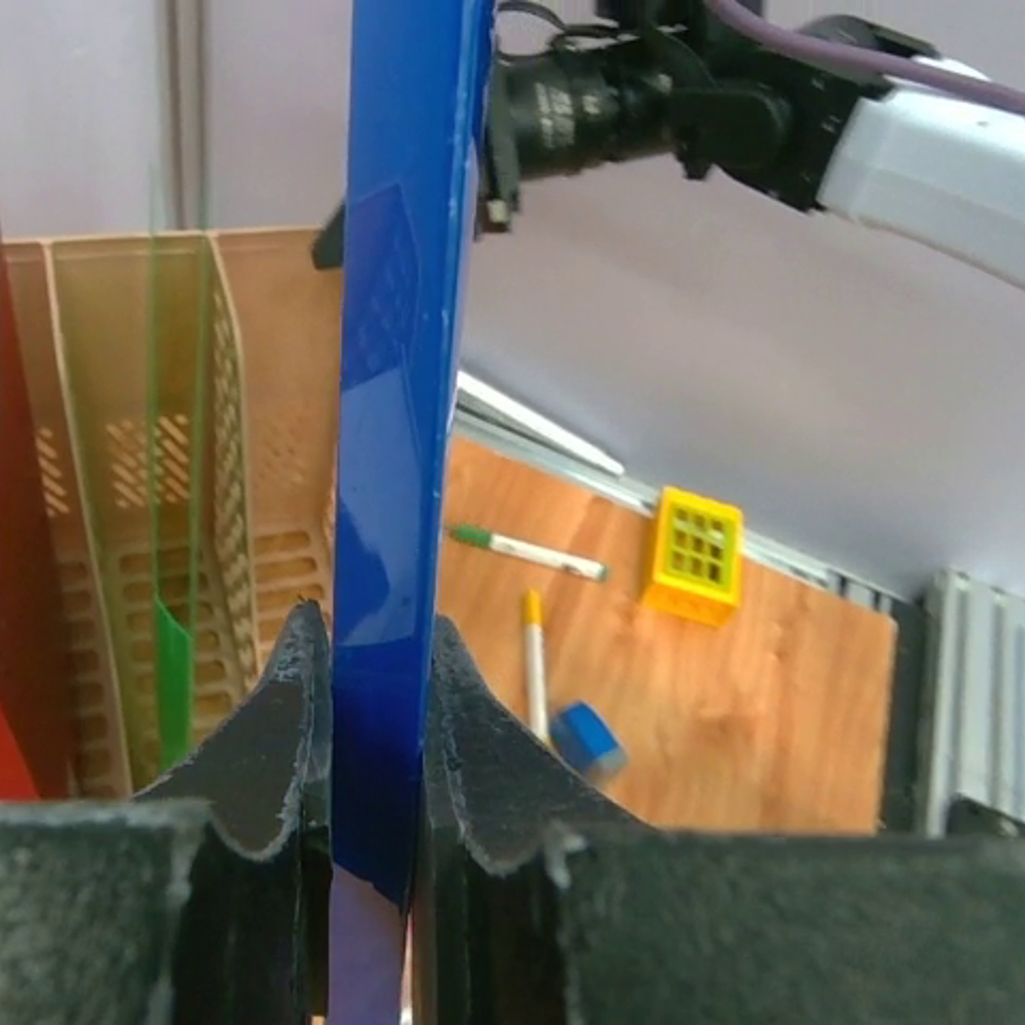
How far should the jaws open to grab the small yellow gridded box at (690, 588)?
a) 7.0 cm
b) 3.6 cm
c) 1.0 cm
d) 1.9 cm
a
